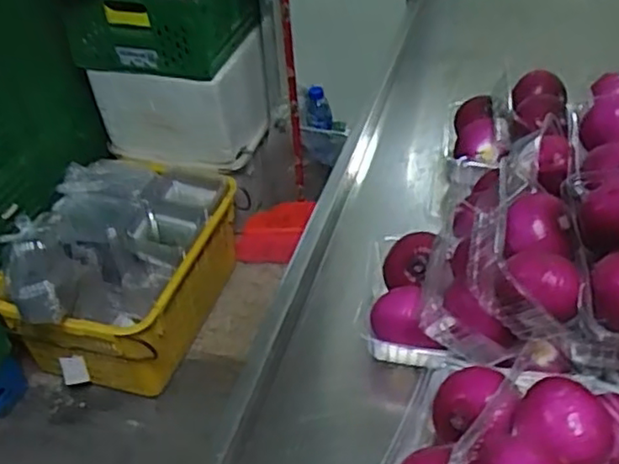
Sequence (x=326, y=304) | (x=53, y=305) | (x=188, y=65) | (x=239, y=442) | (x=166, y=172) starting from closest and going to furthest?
(x=239, y=442)
(x=326, y=304)
(x=53, y=305)
(x=188, y=65)
(x=166, y=172)

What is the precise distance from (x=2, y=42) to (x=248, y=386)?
3.440 feet

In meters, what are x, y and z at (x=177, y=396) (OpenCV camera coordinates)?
(-0.314, 0.393, 1.600)

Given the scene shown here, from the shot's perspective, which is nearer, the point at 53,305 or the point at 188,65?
the point at 53,305

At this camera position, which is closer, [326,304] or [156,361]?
[326,304]

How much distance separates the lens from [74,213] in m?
1.568

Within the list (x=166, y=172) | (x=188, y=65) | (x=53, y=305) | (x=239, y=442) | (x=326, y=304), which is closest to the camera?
(x=239, y=442)

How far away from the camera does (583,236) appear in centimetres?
61.8

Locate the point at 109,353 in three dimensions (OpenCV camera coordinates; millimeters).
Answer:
(-432, 263, 1452)

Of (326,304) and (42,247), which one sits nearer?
(326,304)

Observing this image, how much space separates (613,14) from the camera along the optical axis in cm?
153.2

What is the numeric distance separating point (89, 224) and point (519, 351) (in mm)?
1187

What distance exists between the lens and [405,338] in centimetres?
66.6

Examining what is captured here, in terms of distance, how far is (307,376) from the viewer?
2.242 feet

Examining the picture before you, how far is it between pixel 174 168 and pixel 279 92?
34.8 cm

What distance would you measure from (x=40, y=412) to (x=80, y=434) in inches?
4.35

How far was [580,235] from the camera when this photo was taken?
0.622 m

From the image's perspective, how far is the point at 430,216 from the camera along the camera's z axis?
0.910 metres

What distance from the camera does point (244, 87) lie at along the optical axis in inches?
67.31

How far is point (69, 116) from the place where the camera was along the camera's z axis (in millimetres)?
1687

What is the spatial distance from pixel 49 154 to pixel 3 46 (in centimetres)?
41.9

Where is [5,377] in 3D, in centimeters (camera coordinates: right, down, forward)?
(-67.7, 32.5, 150.2)

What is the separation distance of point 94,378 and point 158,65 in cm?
73.6
